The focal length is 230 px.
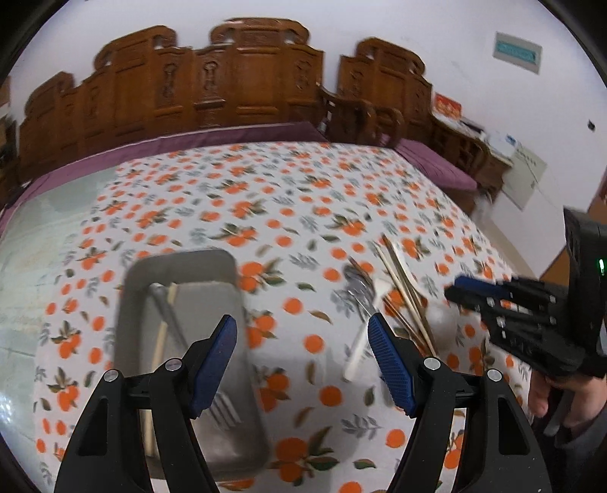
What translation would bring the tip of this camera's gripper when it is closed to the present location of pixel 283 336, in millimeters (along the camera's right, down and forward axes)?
(-20, 45, 98)

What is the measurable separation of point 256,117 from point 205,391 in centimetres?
125.4

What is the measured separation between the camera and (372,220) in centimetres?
38.5

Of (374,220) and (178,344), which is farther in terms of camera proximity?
(374,220)

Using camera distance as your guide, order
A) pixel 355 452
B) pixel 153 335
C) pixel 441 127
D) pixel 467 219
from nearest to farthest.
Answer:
pixel 355 452 → pixel 153 335 → pixel 467 219 → pixel 441 127

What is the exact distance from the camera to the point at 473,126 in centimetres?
122.8

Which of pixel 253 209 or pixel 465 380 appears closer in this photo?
pixel 465 380

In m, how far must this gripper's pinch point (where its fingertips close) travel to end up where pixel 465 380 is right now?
0.092

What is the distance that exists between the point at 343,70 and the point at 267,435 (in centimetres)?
149.7

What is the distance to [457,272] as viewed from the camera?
1.067 ft

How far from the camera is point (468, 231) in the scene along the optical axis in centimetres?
42.0

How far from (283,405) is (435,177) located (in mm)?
1030

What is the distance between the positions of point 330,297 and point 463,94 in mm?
1972

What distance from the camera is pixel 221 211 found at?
35.4 cm

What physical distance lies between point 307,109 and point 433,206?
3.147ft

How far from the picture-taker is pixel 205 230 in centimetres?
31.9

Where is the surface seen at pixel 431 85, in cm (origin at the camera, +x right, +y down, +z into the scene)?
(88.1, -118.6, 109.3)

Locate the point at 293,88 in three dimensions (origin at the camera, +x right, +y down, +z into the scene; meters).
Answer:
(-0.049, -0.897, 0.993)

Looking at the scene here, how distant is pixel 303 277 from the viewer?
0.284m

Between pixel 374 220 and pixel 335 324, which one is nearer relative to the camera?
pixel 335 324

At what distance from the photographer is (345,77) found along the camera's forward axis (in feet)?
3.342

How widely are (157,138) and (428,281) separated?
4.046ft

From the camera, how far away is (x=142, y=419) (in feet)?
0.446

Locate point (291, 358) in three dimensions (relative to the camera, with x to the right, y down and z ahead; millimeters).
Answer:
(-12, 98, 213)

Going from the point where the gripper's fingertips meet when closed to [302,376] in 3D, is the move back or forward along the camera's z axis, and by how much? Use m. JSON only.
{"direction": "forward", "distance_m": 0.071}

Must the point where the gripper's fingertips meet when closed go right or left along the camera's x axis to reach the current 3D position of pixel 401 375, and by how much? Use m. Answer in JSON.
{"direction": "right", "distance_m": 0.038}

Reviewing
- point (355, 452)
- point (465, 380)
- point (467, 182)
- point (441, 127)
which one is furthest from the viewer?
point (441, 127)
